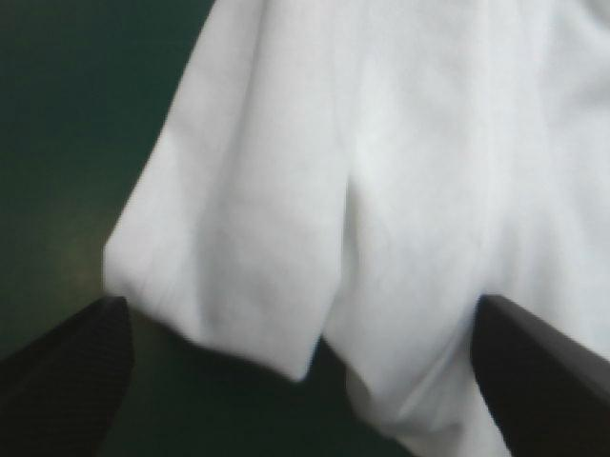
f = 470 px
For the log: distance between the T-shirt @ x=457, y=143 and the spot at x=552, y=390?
Roughly 2.6 inches
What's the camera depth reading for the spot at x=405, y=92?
Roughly 5.2 inches
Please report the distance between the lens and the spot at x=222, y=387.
Roughly 5.7 inches
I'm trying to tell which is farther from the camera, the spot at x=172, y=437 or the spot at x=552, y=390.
The spot at x=172, y=437
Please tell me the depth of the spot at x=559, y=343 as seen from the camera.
Roughly 3.6 inches
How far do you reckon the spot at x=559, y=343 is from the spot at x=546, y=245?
Roughly 1.8 inches
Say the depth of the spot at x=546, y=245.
Roughly 5.1 inches
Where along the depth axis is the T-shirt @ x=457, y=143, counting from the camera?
Roughly 5.0 inches
